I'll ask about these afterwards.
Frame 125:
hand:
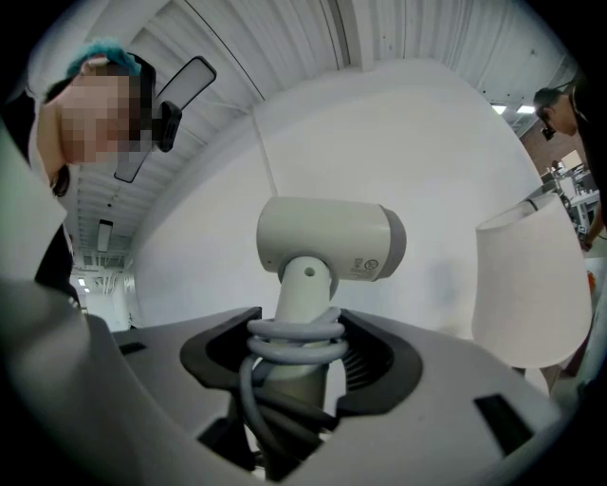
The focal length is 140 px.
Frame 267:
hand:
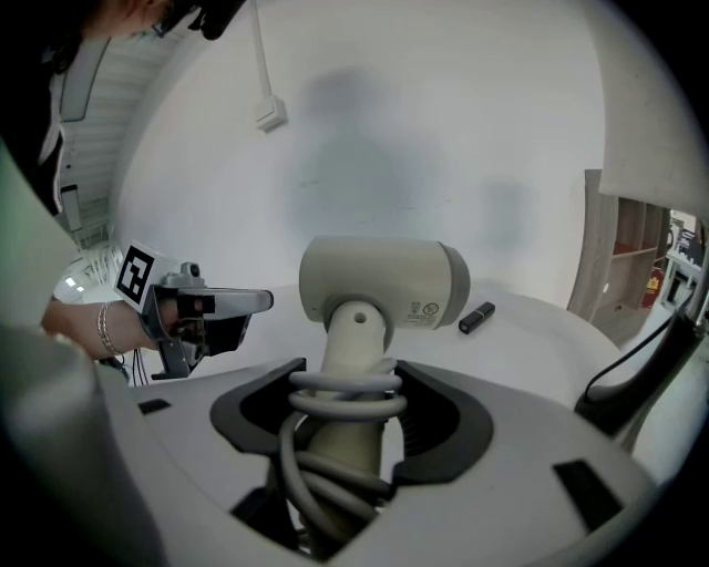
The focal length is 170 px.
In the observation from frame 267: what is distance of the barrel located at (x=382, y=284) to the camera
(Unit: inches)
4.3 in
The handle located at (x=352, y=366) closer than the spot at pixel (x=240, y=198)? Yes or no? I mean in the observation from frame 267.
Yes
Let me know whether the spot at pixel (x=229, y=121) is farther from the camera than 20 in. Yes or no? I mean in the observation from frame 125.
Yes
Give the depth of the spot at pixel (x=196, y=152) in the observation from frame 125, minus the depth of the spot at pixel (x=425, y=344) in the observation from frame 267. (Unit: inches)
38.0 in
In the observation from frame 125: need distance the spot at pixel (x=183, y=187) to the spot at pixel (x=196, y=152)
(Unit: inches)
16.4 in
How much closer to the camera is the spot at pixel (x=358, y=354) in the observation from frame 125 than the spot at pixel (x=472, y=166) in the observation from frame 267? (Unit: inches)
10.3 in
